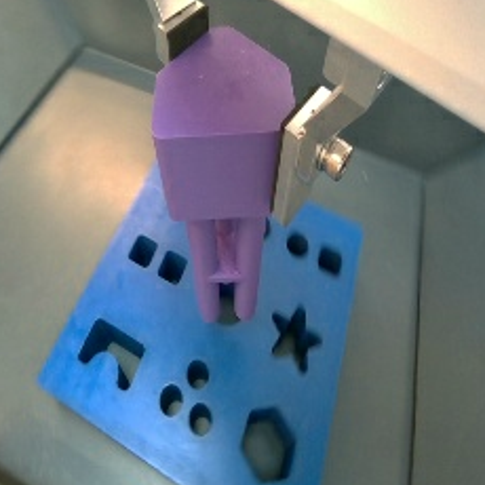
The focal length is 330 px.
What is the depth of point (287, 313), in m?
0.29
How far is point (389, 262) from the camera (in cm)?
37.4
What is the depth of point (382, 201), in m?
0.41
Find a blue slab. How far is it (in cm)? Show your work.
Pixel: (197, 405)
Edge pixels: (77, 307), (338, 367)
Apparent span = sqrt((338 - 77)^2 + (367 - 307)^2) = 268 px
Real span: about 22.8 cm
Distance = focal length * real span / apparent span = 330 * 22.8 / 268 = 28.1 cm
